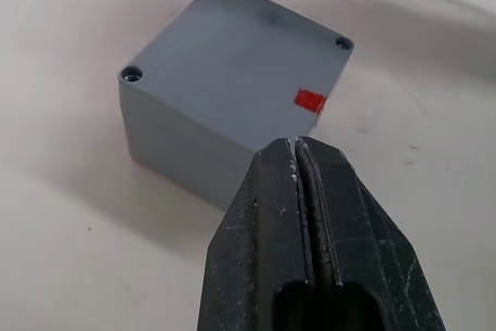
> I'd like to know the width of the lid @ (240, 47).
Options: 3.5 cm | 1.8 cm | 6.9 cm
6.9 cm
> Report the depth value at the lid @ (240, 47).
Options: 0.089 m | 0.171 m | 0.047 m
0.171 m
